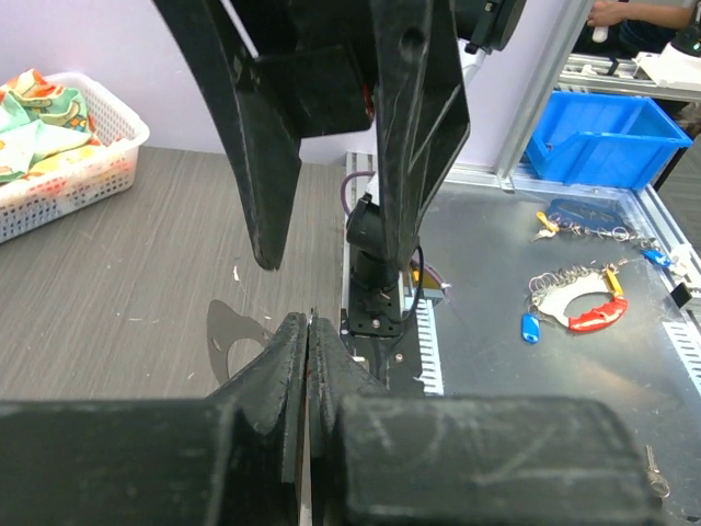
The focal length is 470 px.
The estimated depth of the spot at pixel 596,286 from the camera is 0.741 meters.
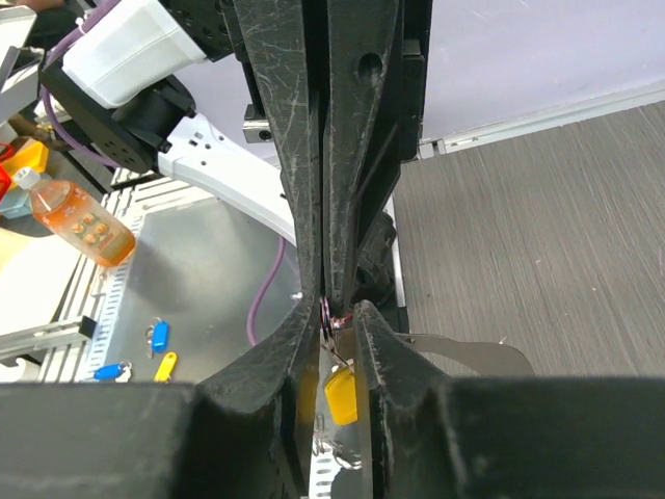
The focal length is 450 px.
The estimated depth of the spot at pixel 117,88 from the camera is 0.374 meters.
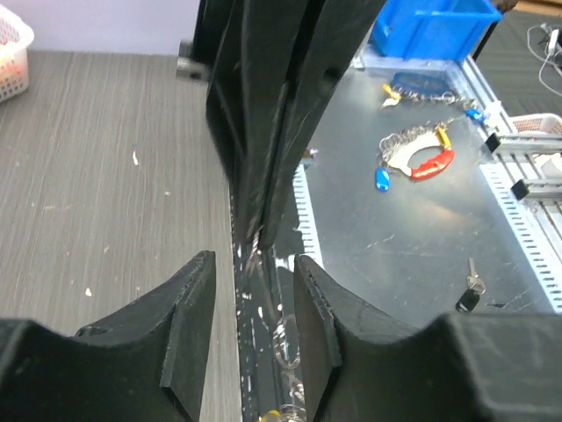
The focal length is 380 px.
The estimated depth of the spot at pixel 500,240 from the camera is 0.632 meters.
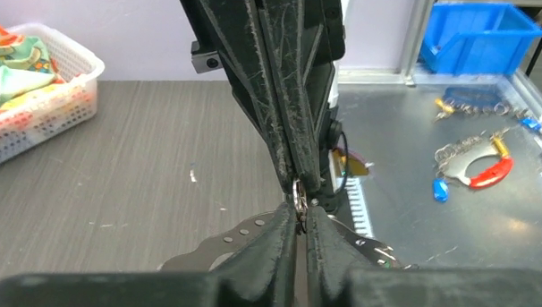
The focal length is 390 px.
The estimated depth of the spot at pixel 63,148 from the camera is 0.712 meters.
